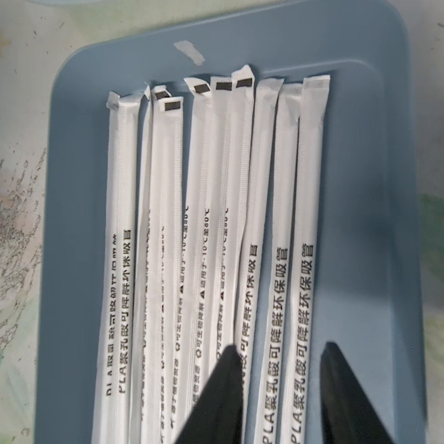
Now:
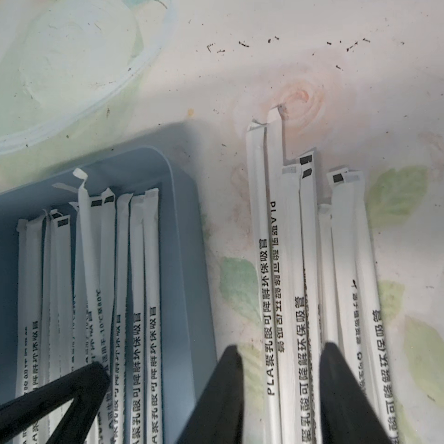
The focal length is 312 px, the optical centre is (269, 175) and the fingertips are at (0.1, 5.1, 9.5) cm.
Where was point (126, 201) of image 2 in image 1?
[274, 89]
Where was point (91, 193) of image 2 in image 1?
[216, 71]
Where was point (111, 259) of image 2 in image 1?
[243, 167]
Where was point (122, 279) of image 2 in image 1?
[260, 198]
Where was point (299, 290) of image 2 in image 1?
out of view
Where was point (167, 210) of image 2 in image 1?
[342, 111]
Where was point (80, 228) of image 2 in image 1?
[200, 119]
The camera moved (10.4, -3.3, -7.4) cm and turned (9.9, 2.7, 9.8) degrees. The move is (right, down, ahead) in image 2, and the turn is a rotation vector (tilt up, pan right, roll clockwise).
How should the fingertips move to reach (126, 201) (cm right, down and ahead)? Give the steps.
Same point in image 1: (274, 89)
Lens distortion: small
With the camera's turn undone = (274, 89) rotated by (-9.9, -2.7, -9.8) degrees = (250, 146)
Parallax in x = 250 - 126 = 124 px
Pixels from centre = 250 - 269 = -19 px
Depth = (focal length × move right - pixels from centre × move ahead) / parallax = (312 × 10.4 - (-19) × (-7.4)) / 124 = (3244.8 - 140.6) / 124 = 3104.2 / 124 = 25.0 cm
Right of the camera ≈ -11.4 cm
Down from the camera ≈ 1.9 cm
From the fingertips = (right, down, depth) - fingertips = (-11.4, 1.9, 25.0) - (0.1, 5.1, 9.5) = (-11.5, -3.2, 15.5) cm
Between the fingers? no
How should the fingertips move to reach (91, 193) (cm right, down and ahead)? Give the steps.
Same point in image 1: (216, 71)
Lens distortion: small
With the camera's turn undone = (216, 71) rotated by (-9.9, -2.7, -9.8) degrees = (191, 138)
Parallax in x = 191 - 91 = 100 px
Pixels from centre = 191 - 269 = -78 px
Depth = (focal length × move right - pixels from centre × move ahead) / parallax = (312 × 10.4 - (-78) × (-7.4)) / 100 = (3244.8 - 577.2) / 100 = 2667.6 / 100 = 26.7 cm
Right of the camera = (x - centre x) × depth / focal length = (91 - 269) × 26.7 / 312 = -15.2 cm
Down from the camera = (y - centre y) × depth / focal length = (193 - 175) × 26.7 / 312 = 1.5 cm
From the fingertips = (right, down, depth) - fingertips = (-15.2, 1.5, 26.7) - (0.1, 5.1, 9.5) = (-15.3, -3.6, 17.2) cm
Between the fingers? no
